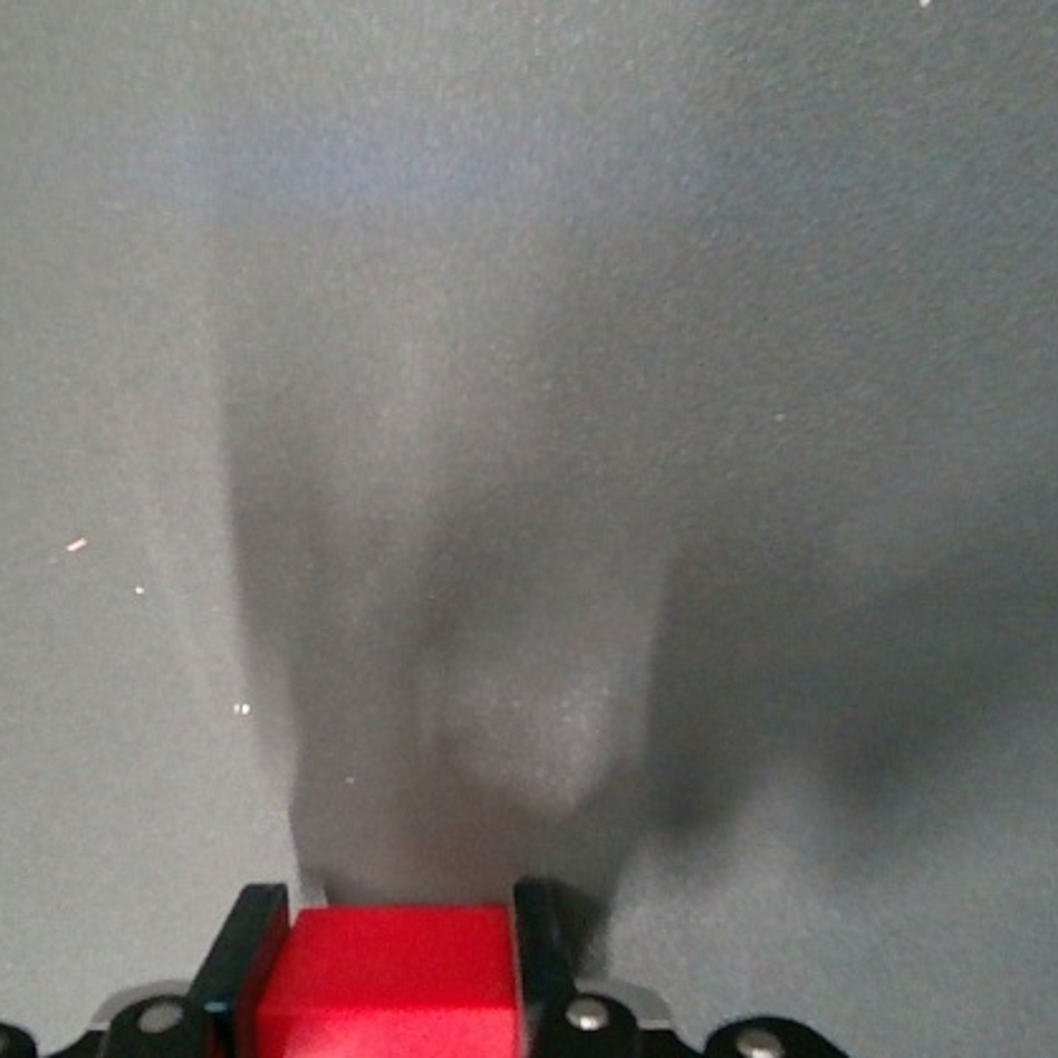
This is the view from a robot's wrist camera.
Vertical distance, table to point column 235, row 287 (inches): 0.0
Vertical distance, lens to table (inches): 5.1
